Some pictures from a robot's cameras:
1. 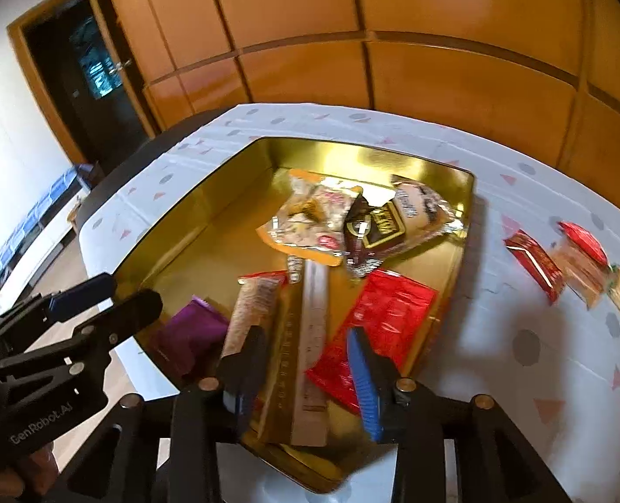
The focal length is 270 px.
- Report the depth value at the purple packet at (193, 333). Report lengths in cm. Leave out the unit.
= 19.1
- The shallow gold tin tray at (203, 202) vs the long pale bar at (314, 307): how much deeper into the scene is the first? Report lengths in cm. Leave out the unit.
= 9.9
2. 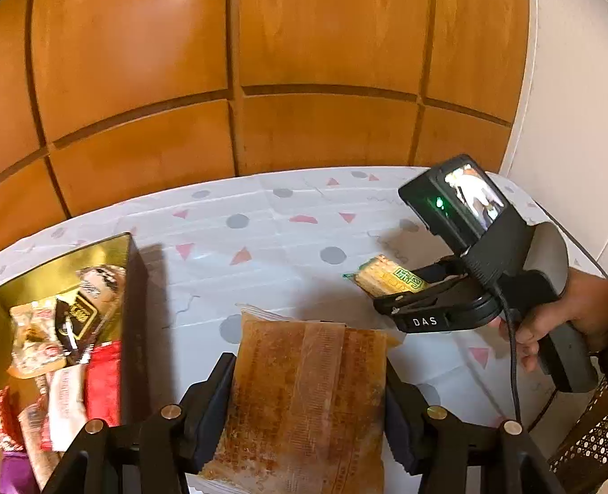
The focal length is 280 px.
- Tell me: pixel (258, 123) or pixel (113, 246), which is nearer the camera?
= pixel (113, 246)
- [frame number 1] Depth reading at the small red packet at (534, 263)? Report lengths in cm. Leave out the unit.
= 18.1
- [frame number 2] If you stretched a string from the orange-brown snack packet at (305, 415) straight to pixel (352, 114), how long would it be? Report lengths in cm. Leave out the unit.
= 53.2
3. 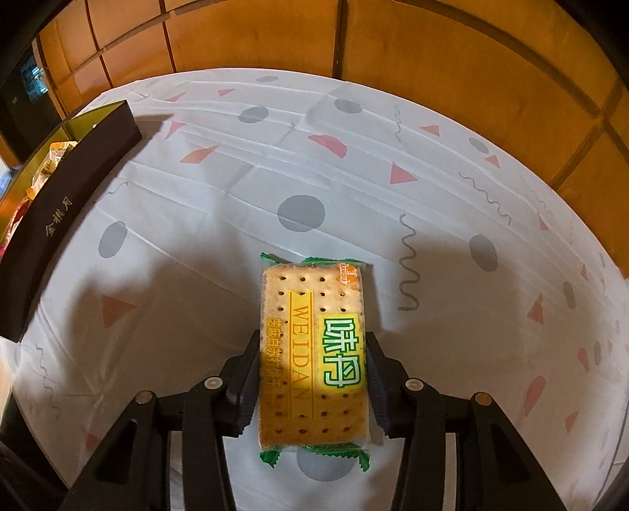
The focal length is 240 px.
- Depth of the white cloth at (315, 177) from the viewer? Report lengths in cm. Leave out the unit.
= 16.5
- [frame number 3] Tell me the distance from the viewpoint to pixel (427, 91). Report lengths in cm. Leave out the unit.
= 23.4
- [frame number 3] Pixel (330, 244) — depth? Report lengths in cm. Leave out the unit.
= 14.4
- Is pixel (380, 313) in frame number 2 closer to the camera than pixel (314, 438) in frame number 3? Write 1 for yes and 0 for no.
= 0
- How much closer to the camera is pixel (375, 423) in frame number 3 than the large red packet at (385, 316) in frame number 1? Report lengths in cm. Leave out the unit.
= 7.7
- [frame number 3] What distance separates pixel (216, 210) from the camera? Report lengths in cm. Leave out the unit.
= 14.8
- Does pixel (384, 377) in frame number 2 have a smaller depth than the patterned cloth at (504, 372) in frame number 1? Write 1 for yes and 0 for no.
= 1
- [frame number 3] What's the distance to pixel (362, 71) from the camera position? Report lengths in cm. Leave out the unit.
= 25.1
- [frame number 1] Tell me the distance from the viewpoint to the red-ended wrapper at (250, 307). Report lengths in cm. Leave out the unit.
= 19.7
